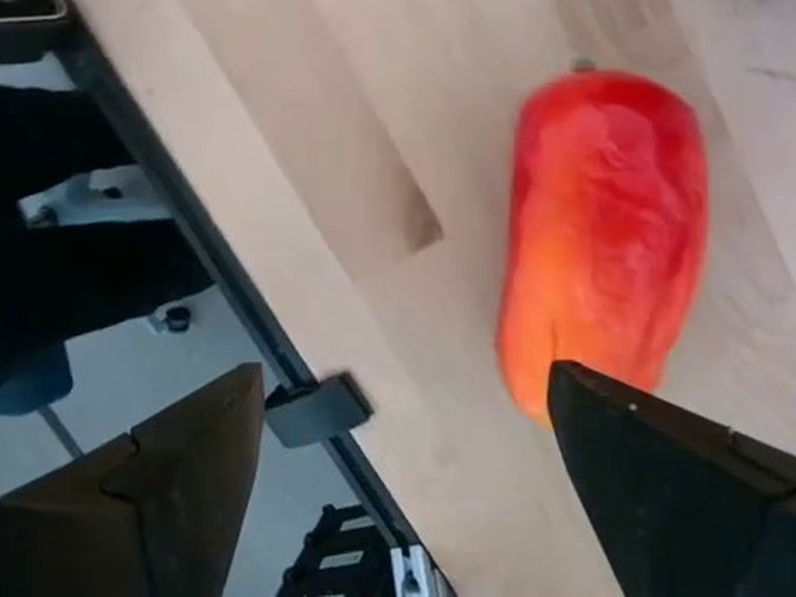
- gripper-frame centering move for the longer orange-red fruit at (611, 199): Right: 5.6cm and up: 2.8cm.
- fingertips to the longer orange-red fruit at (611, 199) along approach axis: 4.4cm.
